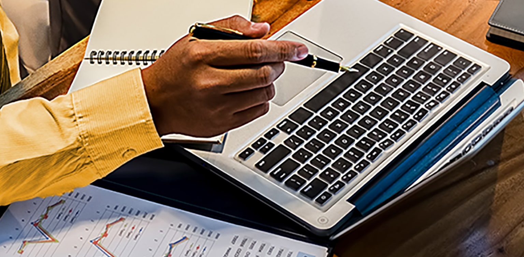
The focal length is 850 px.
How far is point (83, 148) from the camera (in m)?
0.927
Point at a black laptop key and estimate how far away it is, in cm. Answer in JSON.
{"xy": [335, 89], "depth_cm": 101.9}
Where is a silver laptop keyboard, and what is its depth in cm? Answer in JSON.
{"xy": [359, 118], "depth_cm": 98.0}
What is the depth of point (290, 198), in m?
0.911
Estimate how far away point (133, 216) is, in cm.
91.8
